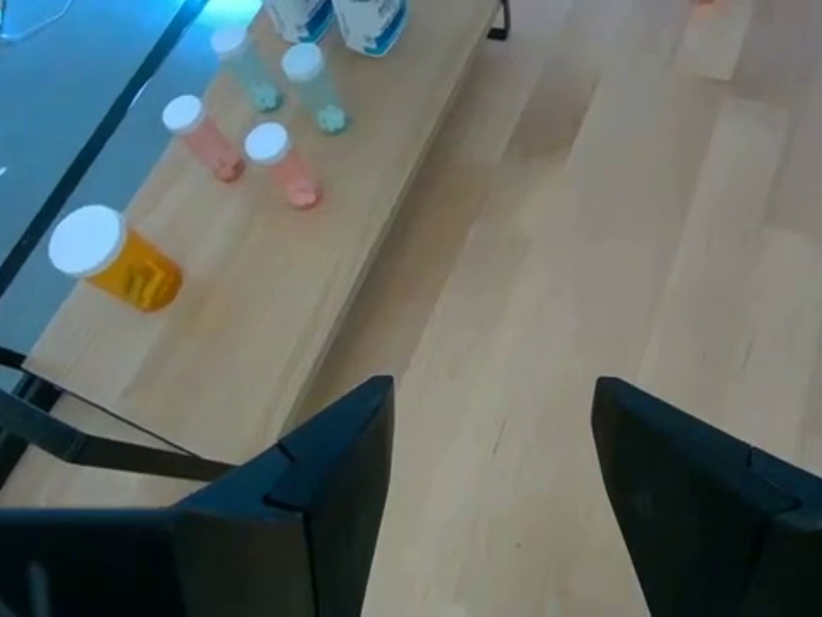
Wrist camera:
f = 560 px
the cap near [89, 232]_width ... 4.6 centimetres
the white bottle near [372, 24] camera depth ... 39.0 centimetres
distance the cap near [89, 232] to the white bottle near [372, 24] ... 23.2 centimetres
